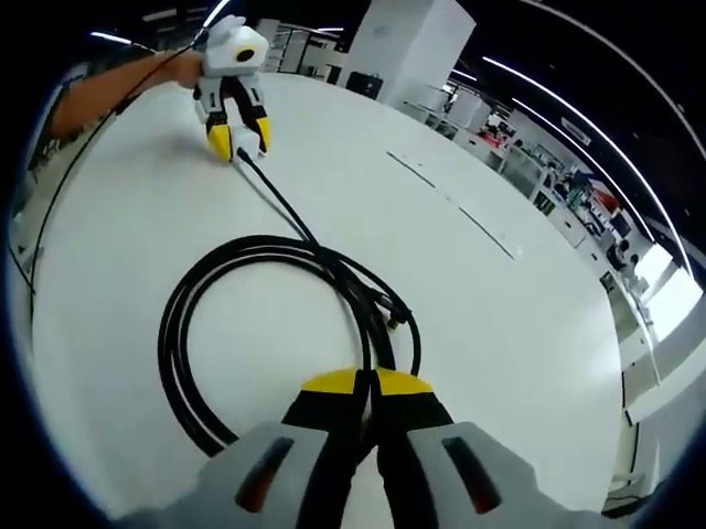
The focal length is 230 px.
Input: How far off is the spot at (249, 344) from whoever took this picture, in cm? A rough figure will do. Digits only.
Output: 12
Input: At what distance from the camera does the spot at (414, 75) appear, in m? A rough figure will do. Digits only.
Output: 2.17
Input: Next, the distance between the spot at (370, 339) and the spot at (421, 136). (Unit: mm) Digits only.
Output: 748
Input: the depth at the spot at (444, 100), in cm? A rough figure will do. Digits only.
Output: 211
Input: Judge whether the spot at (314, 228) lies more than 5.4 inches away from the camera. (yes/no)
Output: Yes
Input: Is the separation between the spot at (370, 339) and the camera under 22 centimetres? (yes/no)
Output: Yes
